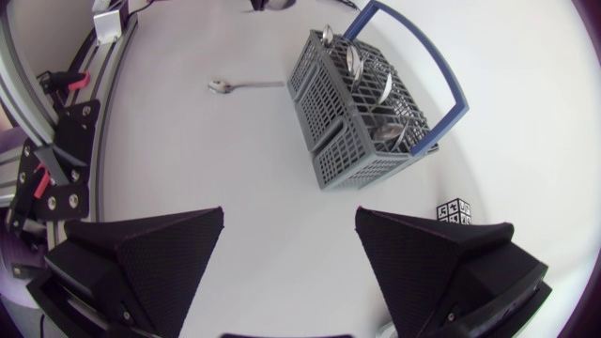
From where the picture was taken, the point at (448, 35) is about 50.5 centimetres away.
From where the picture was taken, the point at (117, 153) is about 21.3 centimetres away.
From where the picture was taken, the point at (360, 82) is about 24.1 centimetres away.
